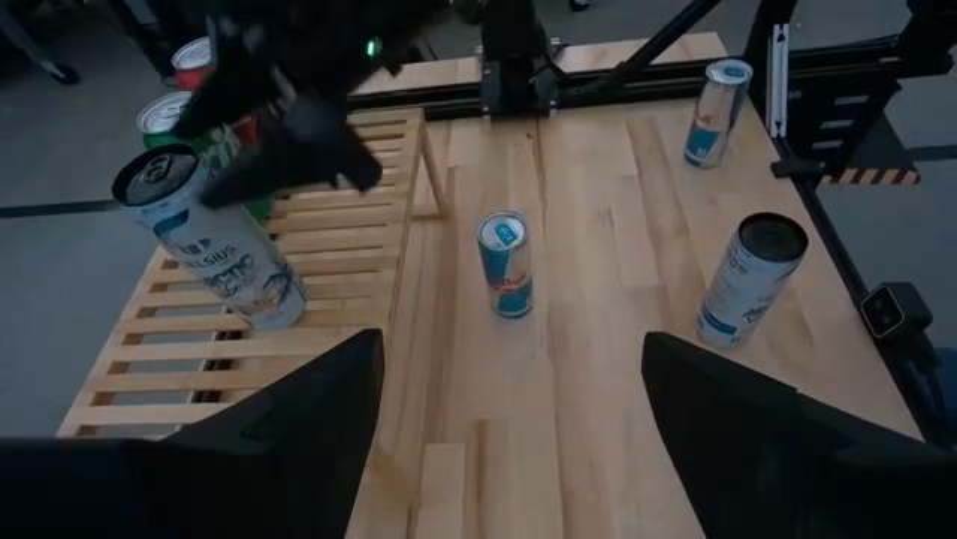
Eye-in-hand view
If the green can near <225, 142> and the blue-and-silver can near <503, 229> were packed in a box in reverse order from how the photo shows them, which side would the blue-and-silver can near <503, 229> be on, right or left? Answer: Left.
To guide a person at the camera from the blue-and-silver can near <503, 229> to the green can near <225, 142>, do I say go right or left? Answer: Left.
